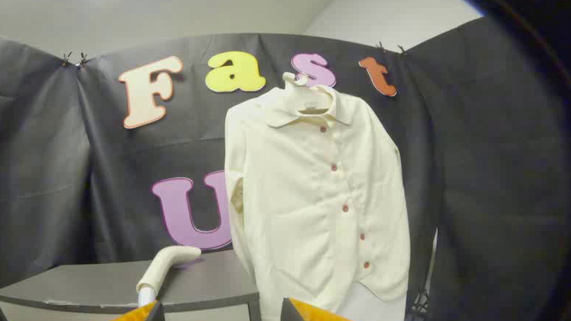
Find the difference in distance from the camera, point 98,200 versus the grey cabinet seen at 131,291. No need to be exact. Spell it out. -> thirty-seven centimetres
What's the range from the camera to the cream shirt seen at 318,209? No need to be exact. Spell it out. -> forty-eight centimetres
Find the depth of point 229,196. No need to be exact. Spell it out. -> forty-seven centimetres
Which one is farther, camera-wise: point 347,201 or point 233,50? -> point 233,50
Give me the range from the camera to point 236,114. No need to be exact. Spell it out. -> fifty-four centimetres
